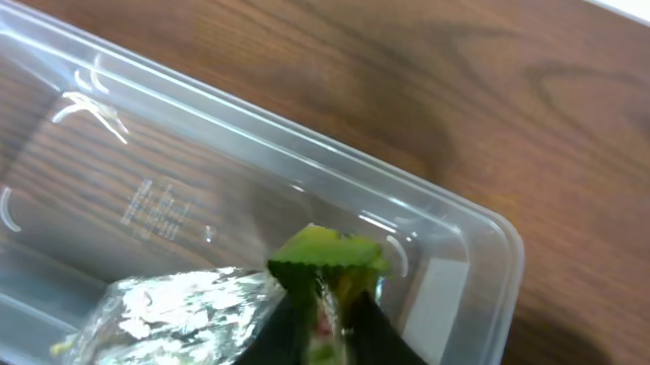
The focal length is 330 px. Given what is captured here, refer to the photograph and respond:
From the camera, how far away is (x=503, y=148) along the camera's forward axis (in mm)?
273

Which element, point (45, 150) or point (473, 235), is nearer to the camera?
point (473, 235)

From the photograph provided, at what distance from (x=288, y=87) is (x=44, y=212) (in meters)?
0.200

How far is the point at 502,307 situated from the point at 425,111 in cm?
17.2

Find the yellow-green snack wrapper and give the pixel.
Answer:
(327, 252)

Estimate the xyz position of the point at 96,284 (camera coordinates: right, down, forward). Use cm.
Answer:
(-15.9, 6.9, 22.4)

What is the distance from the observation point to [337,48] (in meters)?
0.280

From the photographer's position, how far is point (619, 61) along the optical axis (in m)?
0.301

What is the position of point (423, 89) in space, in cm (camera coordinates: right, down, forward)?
(8.0, -7.9, 27.9)

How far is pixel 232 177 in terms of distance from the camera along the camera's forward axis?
248mm

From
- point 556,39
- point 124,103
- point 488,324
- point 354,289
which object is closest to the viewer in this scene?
point 354,289

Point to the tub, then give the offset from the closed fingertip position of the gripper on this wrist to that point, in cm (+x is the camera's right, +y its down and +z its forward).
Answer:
[477, 233], offset (7.7, -0.8, 7.1)

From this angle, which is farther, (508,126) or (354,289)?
(508,126)

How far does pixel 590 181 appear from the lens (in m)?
0.273

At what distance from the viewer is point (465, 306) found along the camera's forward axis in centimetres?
16.9

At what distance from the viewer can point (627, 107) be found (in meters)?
0.291

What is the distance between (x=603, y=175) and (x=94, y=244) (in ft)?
1.319

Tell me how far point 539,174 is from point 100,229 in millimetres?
341

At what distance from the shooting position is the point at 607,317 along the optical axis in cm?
25.0
